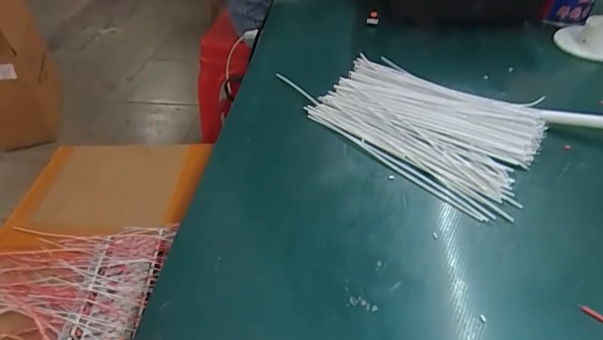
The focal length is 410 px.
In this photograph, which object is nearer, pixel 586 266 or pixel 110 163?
pixel 586 266

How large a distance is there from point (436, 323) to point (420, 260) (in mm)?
33

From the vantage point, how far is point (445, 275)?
0.655 ft

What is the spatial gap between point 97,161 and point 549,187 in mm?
714

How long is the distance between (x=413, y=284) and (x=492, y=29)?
1.171 feet

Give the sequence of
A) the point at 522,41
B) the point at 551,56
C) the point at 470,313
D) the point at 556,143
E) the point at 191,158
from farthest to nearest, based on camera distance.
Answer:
1. the point at 191,158
2. the point at 522,41
3. the point at 551,56
4. the point at 556,143
5. the point at 470,313

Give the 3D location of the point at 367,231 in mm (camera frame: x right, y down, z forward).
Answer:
(36, 34, 222)

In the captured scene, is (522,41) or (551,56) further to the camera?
(522,41)

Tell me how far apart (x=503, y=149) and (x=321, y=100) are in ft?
0.436

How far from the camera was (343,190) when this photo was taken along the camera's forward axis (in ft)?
0.806

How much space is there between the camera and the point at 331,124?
297 mm

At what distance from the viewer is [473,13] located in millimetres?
428

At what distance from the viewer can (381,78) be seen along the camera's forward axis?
33.2 cm

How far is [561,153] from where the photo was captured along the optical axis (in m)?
0.269

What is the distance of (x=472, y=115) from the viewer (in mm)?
288

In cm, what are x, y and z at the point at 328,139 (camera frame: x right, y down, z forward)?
(1.9, -2.2, 28.4)

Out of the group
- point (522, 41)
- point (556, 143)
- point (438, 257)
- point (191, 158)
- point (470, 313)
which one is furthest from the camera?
point (191, 158)

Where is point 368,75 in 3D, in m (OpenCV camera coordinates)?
(0.055, -0.077, 0.333)

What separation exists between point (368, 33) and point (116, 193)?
50.8cm

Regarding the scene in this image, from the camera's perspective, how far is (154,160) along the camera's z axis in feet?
2.354

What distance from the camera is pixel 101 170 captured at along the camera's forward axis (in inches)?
28.59

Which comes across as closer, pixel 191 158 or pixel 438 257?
pixel 438 257

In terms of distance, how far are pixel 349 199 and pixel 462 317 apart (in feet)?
0.282
